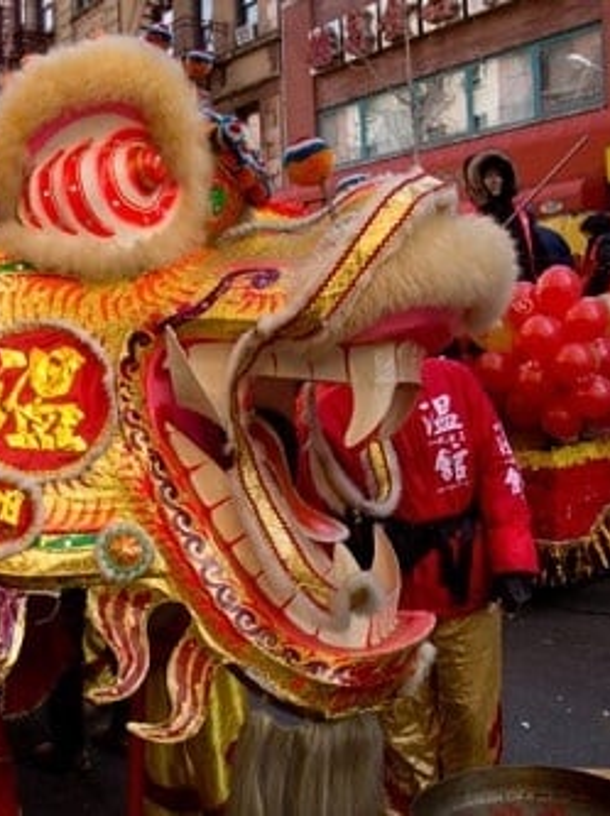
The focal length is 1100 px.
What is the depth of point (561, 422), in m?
5.535
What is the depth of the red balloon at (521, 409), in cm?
565.6
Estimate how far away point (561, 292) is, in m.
5.453
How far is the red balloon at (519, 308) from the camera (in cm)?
547.7
